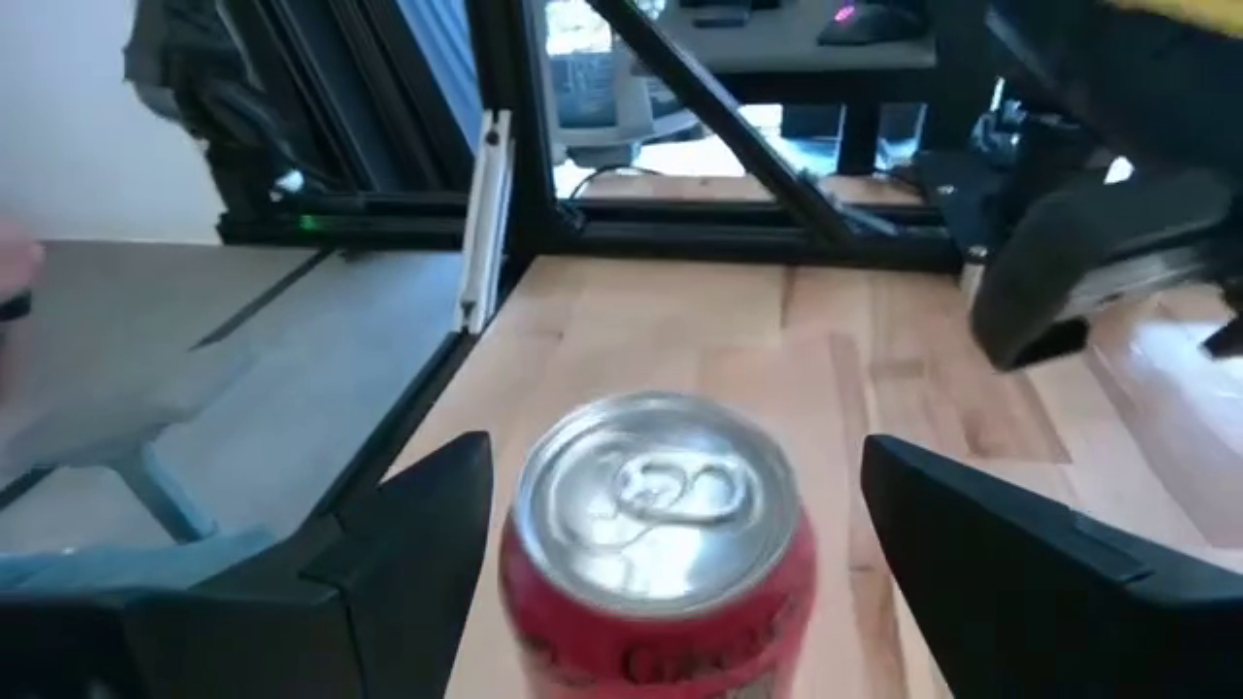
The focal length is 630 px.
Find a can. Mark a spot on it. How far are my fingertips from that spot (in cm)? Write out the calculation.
Where the fingertips would meet: at (694, 458), depth ≈ 10.9 cm
Can: at (657, 542), depth ≈ 11.0 cm
Forward = object depth - fingertip depth = 11.0 - 10.9 = 0.1 cm
Right of the fingertips ≈ -0.6 cm
Down from the fingertips ≈ 1.5 cm
Total distance = √(forward² + right² + down²) = √(0.1² + (-0.6)² + 1.5²) = 1.6 cm
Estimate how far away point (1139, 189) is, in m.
0.130
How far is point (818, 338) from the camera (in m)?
0.376
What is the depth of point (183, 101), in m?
0.453
